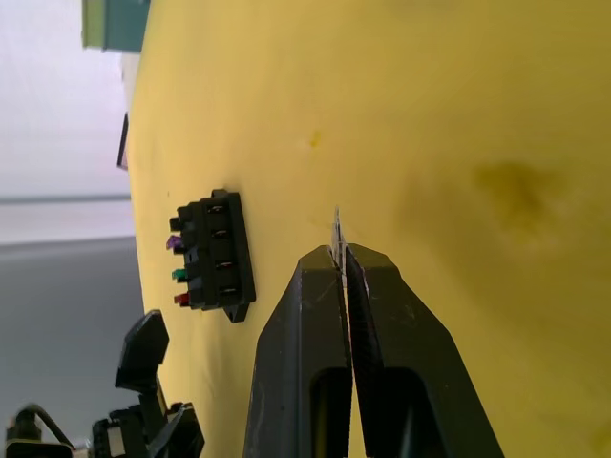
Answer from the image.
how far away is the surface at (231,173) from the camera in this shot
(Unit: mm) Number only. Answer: 227
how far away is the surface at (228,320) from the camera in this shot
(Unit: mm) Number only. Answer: 248
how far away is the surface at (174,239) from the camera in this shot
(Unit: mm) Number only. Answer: 227
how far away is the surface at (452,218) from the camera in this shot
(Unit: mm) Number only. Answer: 91
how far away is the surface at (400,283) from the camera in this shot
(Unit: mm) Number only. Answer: 77
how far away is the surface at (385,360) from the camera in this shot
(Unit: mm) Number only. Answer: 60
